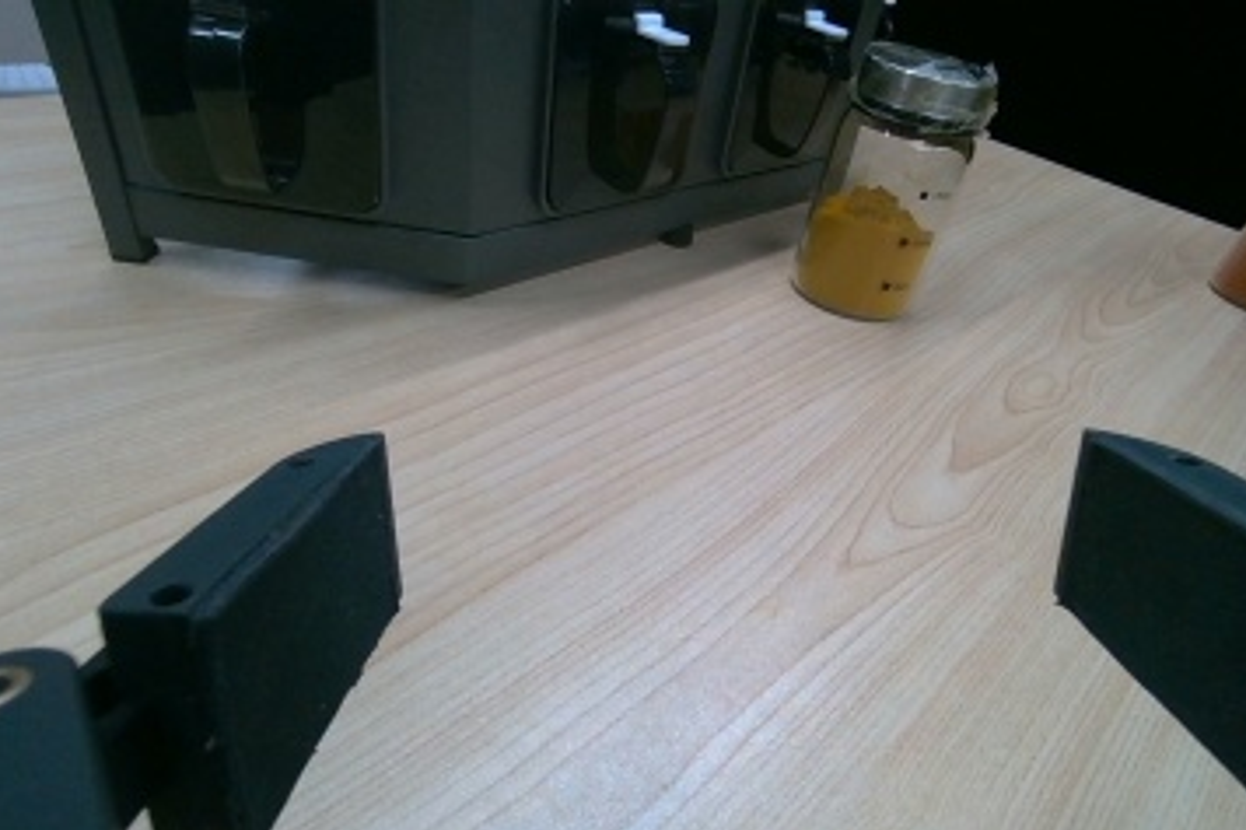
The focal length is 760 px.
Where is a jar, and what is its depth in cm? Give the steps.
Location: (918, 113)
Edge pixels: (826, 160), (949, 202)
Size in the image = sqrt((949 - 826)^2 + (202 - 160)^2) = 130 px
Actual size ≈ 4.8 cm
Depth = focal length * actual size / size in the image = 760 * 4.8 / 130 = 28.1 cm
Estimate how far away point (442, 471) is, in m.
0.20
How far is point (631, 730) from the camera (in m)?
0.15
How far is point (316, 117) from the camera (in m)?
0.22
